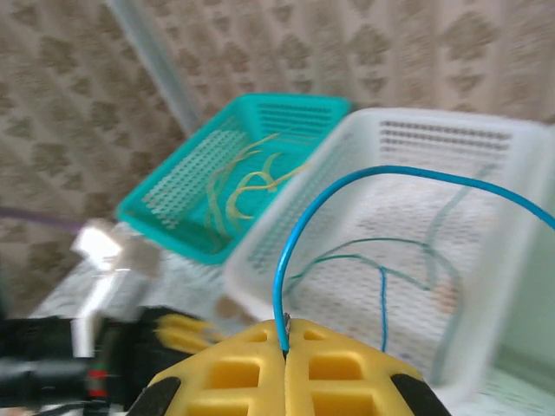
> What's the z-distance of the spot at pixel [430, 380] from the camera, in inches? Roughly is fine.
Looks like 13 inches.
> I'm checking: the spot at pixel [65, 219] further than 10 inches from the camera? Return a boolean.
true
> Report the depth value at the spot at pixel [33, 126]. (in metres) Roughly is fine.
Looks like 0.62 metres.
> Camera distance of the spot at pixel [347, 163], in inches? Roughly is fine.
Roughly 20 inches.
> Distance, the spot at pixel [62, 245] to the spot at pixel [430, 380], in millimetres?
approx 711 millimetres
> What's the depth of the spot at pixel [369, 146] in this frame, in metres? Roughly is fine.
It's roughly 0.53 metres from the lens.
